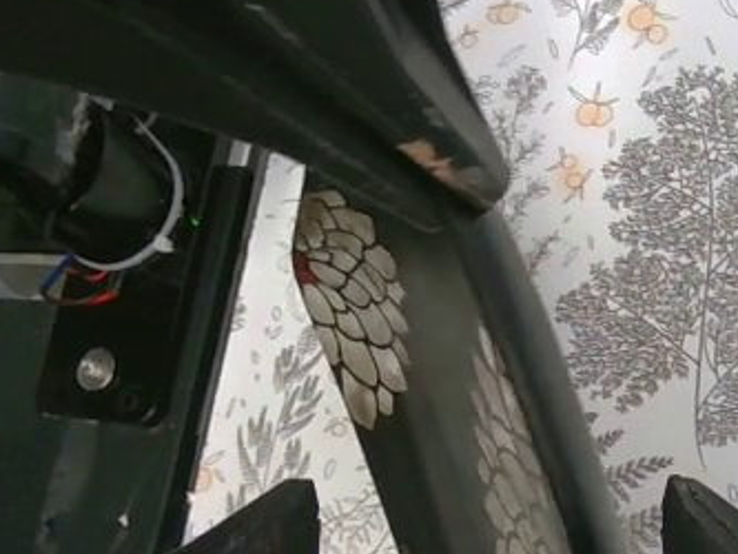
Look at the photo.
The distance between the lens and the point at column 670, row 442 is 30 centimeters.
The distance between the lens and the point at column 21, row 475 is 42 centimeters.
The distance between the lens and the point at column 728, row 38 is 35 centimeters.
